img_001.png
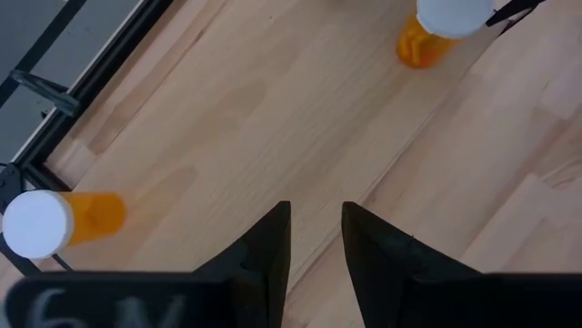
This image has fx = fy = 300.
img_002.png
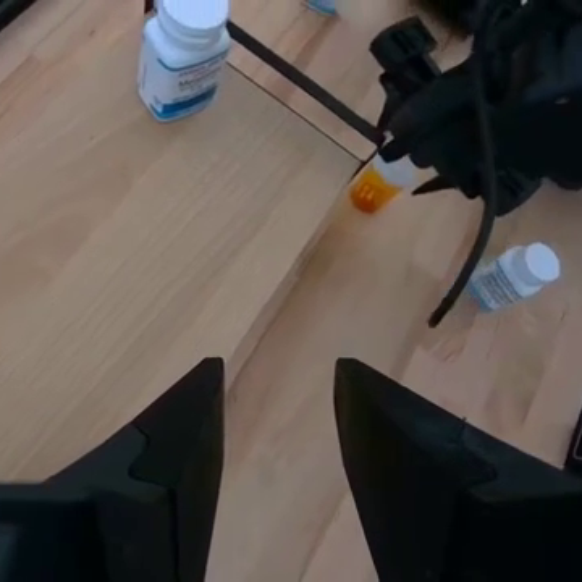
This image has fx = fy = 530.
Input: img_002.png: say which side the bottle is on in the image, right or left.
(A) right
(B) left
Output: B
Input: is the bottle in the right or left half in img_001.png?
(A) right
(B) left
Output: A
